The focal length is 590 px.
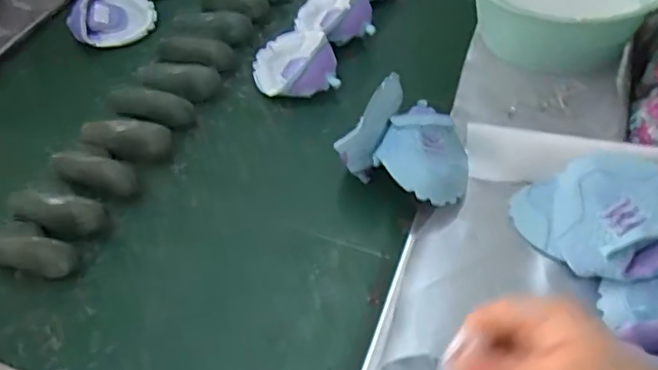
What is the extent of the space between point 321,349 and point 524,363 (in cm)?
42.4

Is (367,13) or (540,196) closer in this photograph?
(540,196)

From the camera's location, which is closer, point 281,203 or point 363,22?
point 281,203

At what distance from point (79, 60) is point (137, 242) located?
17.93 inches

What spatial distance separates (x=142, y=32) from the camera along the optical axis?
1092 mm

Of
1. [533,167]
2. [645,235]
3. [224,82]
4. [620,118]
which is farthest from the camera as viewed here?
[224,82]

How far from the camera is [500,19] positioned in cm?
93.8

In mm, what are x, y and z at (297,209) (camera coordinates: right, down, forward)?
(-43, 34, 813)

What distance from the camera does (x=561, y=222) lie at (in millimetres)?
692

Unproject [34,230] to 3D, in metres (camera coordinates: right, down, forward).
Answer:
(-0.393, 0.061, 0.786)

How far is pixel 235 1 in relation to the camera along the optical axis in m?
1.08

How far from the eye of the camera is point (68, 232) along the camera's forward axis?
2.587ft

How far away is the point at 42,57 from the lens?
1.05 m

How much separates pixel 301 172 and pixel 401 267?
22.2 centimetres

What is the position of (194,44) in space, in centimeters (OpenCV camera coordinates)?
(-22.5, -23.5, 98.4)

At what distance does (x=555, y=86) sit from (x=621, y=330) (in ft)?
1.49

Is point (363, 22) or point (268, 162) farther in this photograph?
point (363, 22)

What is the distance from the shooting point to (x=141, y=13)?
3.607 ft

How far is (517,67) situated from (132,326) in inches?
27.14

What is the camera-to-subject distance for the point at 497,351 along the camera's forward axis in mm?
291

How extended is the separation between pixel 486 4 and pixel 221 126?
0.47 meters

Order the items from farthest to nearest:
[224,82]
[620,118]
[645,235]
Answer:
[224,82], [620,118], [645,235]

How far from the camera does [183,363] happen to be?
660 mm
